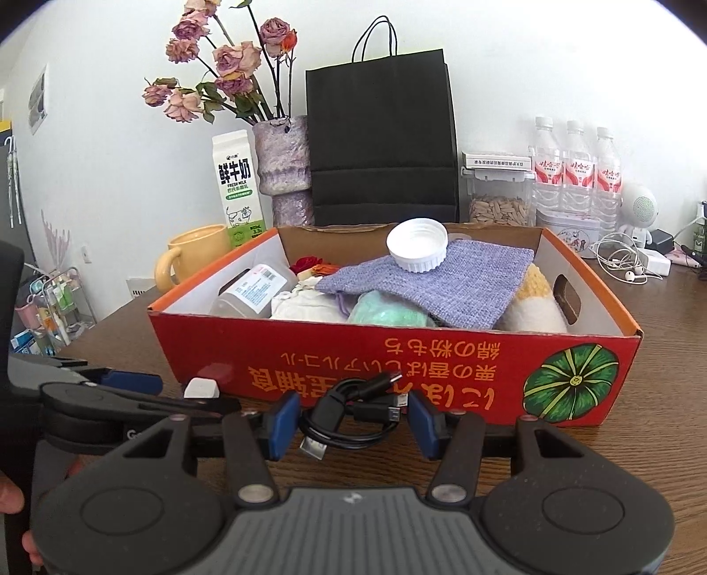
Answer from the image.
I'd like to know the width of the white jar lid at (416, 242).
Answer: The white jar lid at (416, 242) measures 0.040 metres across.
dist the purple knitted cloth at (475, 284) to the orange cardboard box at (563, 378)?
Answer: Measured point to point, the purple knitted cloth at (475, 284) and the orange cardboard box at (563, 378) are 0.081 metres apart.
What depth does the camera see the orange cardboard box at?
Answer: The distance between the lens and the orange cardboard box is 0.149 metres.
